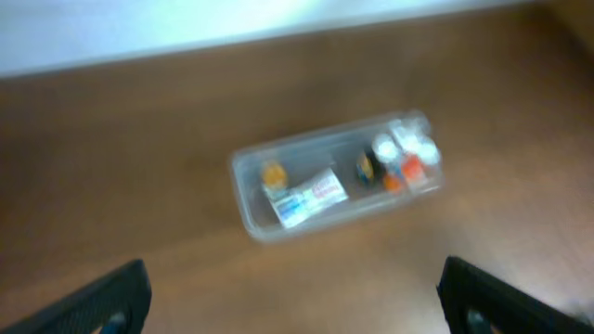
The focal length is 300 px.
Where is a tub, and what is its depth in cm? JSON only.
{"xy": [243, 176], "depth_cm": 51.3}
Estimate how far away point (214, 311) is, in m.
0.450
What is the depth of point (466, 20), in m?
0.836
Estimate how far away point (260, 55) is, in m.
0.697
